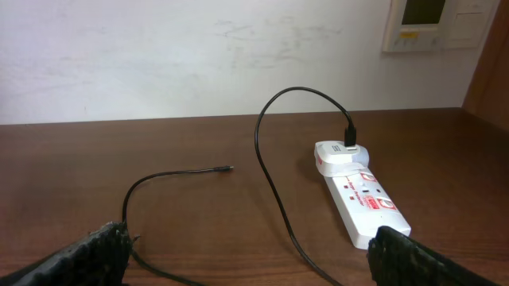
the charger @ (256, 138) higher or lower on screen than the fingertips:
Higher.
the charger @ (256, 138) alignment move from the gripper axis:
0.005 m right; 0.111 m down.
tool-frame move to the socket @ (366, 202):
0.139 m right; 0.127 m down; 0.186 m forward.
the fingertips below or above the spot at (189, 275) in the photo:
Above.
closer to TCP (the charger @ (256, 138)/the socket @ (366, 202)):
The socket.
